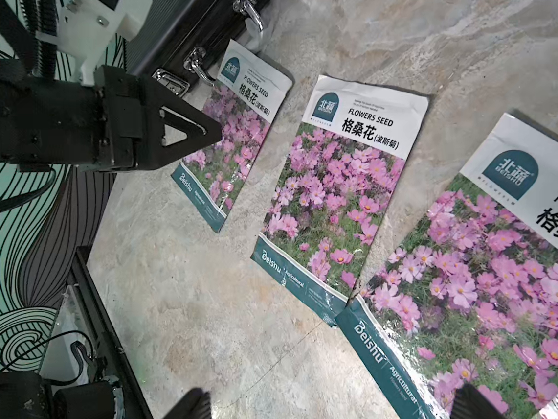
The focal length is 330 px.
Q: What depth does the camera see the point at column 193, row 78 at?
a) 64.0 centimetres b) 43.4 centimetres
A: b
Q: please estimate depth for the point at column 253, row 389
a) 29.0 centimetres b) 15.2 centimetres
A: a
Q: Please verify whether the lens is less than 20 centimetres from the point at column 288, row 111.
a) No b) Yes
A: a
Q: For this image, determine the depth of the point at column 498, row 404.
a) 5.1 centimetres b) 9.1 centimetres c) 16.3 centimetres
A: c
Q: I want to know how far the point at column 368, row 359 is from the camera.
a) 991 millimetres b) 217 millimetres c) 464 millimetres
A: b
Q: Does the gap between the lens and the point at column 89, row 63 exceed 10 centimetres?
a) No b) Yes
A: b
